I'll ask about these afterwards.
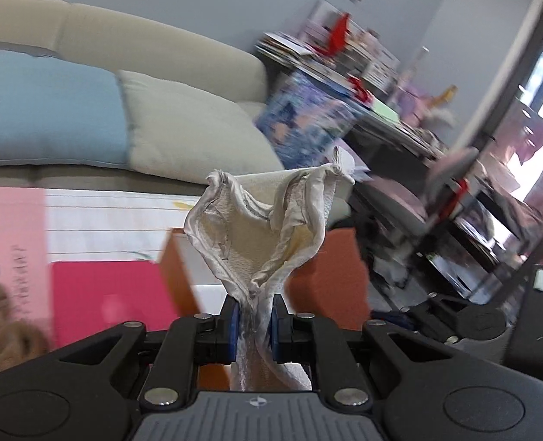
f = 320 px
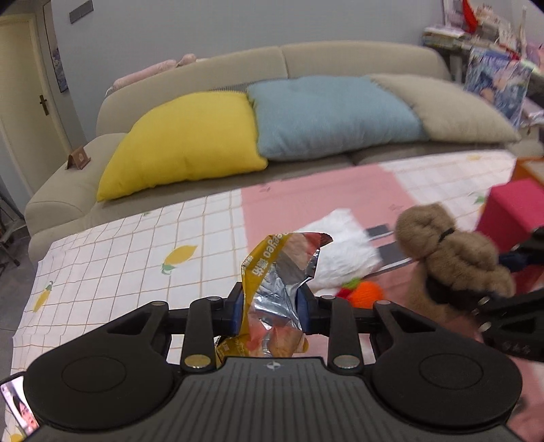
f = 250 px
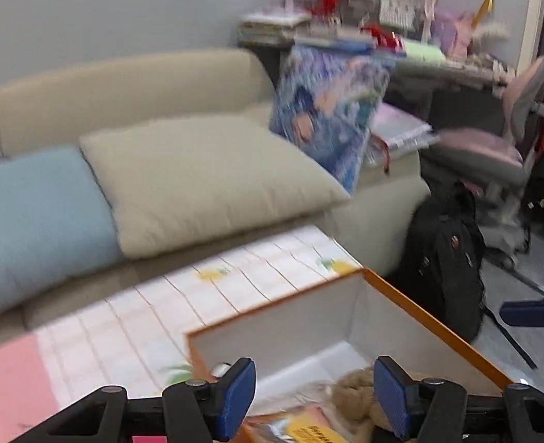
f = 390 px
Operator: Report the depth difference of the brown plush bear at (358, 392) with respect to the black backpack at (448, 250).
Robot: -55.7 centimetres
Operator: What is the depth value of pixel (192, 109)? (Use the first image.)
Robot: 76.0 centimetres
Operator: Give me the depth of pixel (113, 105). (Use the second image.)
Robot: 96.4 centimetres
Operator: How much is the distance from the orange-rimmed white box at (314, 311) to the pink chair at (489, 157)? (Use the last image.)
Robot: 120.9 centimetres
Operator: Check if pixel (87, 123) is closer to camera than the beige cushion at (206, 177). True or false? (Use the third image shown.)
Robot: false
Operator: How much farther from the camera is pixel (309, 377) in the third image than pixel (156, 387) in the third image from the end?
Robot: 34.9 centimetres
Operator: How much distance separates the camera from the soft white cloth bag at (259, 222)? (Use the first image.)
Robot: 14.2 centimetres
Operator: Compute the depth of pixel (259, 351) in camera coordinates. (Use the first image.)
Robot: 12.3 centimetres
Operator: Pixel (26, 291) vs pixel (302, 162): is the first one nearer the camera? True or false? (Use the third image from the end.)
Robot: true
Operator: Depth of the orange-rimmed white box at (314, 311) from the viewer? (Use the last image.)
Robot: 39.8 centimetres
